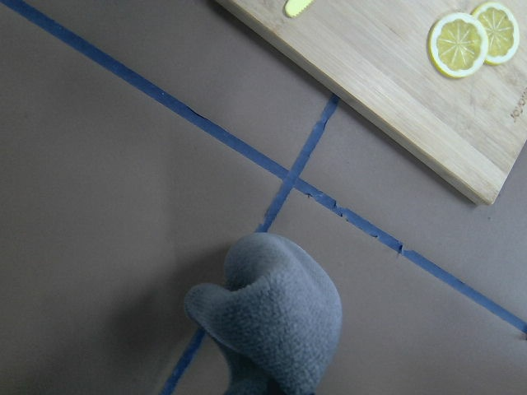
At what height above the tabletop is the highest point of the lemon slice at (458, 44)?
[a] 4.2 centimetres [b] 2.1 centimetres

[b]

